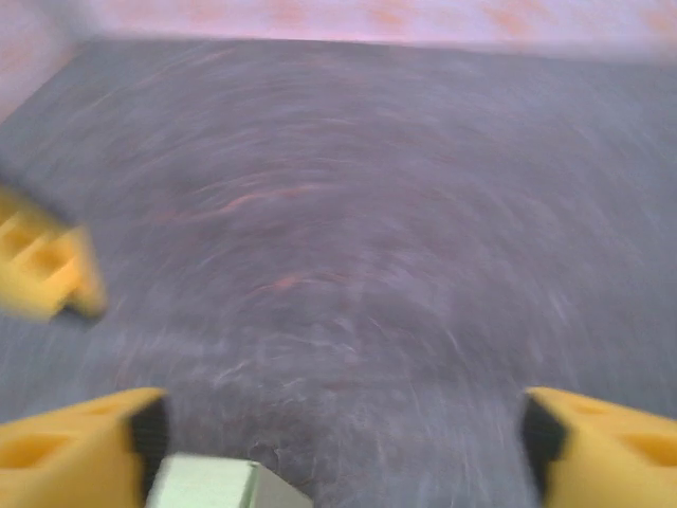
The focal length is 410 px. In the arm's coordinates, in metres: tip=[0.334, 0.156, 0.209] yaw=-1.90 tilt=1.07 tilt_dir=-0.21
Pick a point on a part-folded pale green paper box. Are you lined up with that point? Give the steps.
Part-folded pale green paper box: pixel (191, 481)
Going straight down, the gripper lands at: (412, 485)
Error right in the image ≈ -0.088 m
Error up in the image ≈ -0.006 m
Image right, in the arm's axes = (cos(yaw), sin(yaw)) = (cos(-1.90), sin(-1.90)) = (-0.323, -0.946)
Image up, in the arm's axes = (-sin(yaw), cos(yaw)) = (0.946, -0.323)
Move = error right · image right + error up · image up = -0.088 · (-0.323, -0.946) + (-0.006) · (0.946, -0.323) = (0.023, 0.085) m
New position = tip + move = (0.334, 0.156) + (0.023, 0.085) = (0.357, 0.241) m
Distance to move = √(0.023² + 0.085²) = 0.088 m
Lined up (within 0.02 m)? 0.088 ≥ 0.02, so no
